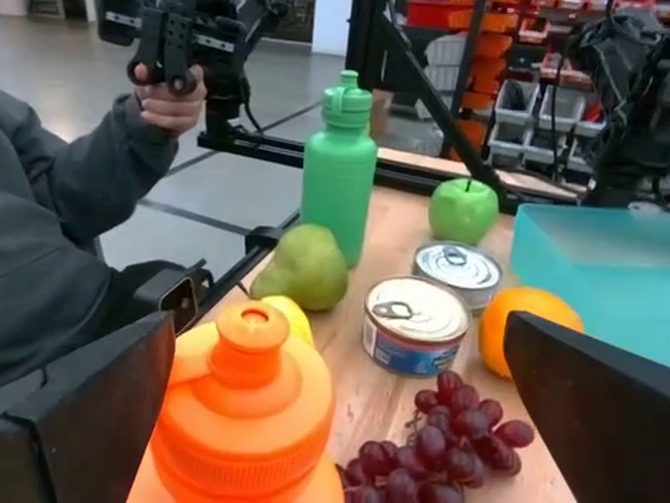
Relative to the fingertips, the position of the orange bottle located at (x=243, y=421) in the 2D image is lower.
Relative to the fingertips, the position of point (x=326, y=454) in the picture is lower.
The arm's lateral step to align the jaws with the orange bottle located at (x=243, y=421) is 2.3 centimeters to the left.
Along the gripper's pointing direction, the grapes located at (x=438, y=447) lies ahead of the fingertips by 10.6 centimeters.
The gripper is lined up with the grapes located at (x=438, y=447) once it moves 7.2 centimeters to the right and 13.7 centimeters down.
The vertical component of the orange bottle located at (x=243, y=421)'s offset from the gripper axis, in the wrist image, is 2.2 centimeters down.
